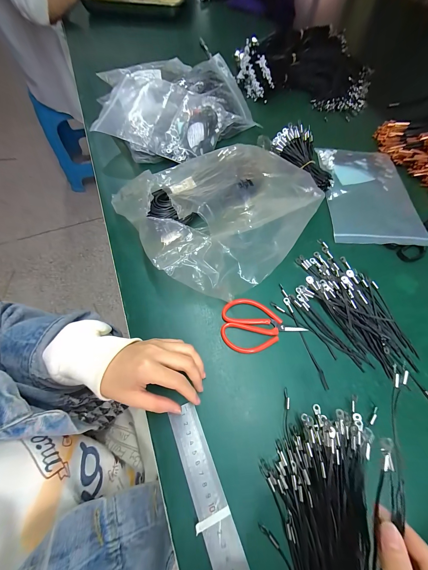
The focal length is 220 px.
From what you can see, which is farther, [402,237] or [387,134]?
[387,134]

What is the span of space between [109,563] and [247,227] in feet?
1.257

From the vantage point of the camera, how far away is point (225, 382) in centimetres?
28.0

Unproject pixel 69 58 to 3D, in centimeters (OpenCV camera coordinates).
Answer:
(-50.0, -78.1, 76.4)

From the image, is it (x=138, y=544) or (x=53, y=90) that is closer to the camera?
(x=138, y=544)

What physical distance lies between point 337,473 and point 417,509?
0.280 feet

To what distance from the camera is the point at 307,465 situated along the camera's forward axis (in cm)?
23.5

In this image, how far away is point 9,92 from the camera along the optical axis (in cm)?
96.3

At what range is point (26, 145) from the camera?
1144mm

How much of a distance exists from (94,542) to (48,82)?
135.5 centimetres

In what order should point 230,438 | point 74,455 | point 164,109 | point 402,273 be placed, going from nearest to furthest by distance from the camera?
point 74,455 < point 230,438 < point 402,273 < point 164,109

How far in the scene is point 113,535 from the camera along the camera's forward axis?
0.221 metres

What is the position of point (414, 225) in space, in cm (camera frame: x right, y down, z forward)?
(34.3, -10.1, 37.8)

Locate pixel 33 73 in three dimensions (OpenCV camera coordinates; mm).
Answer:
(-709, -831, 868)

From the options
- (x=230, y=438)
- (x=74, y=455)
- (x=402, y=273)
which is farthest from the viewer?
(x=402, y=273)

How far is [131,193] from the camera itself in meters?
0.353

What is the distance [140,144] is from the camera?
410mm

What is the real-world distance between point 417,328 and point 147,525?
0.432m

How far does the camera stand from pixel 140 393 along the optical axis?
231 millimetres

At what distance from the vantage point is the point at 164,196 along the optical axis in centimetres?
35.6

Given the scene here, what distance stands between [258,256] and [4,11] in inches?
47.15

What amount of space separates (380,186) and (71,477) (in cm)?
62.6

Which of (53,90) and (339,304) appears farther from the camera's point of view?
(53,90)
